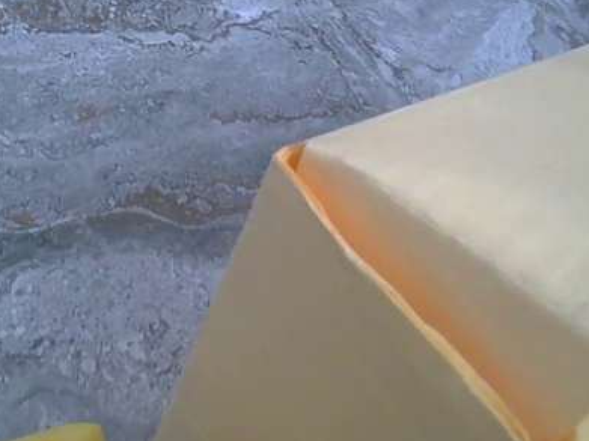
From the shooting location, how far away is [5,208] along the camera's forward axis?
158 mm

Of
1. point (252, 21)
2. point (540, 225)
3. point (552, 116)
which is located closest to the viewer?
point (540, 225)

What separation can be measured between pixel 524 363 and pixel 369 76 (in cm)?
23.6

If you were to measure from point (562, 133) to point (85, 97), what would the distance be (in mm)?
158

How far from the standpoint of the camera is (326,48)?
0.905ft

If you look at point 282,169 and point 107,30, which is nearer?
point 282,169

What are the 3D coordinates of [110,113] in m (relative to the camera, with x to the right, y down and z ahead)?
(-0.062, -0.036, 0.196)

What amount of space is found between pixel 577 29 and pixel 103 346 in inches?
15.76

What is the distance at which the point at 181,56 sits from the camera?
0.750 feet

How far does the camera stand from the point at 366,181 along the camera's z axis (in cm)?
6.4

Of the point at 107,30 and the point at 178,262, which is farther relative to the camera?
the point at 107,30

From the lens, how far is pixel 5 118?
0.176m

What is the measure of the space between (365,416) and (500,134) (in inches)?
1.54

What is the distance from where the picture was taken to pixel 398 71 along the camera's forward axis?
11.42 inches

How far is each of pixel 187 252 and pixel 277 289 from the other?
0.349ft

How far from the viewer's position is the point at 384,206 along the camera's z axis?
6.3 cm

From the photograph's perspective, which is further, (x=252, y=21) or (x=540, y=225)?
(x=252, y=21)

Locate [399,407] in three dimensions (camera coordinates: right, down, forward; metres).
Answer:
(0.011, 0.020, 0.063)

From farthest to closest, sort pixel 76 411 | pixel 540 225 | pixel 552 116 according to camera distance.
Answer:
pixel 76 411 > pixel 552 116 > pixel 540 225

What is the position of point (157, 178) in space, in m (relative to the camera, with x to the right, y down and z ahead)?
(-0.044, -0.014, 0.187)

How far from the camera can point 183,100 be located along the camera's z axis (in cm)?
21.4

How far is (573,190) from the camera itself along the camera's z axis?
69 mm

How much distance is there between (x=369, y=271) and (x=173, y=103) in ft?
0.537
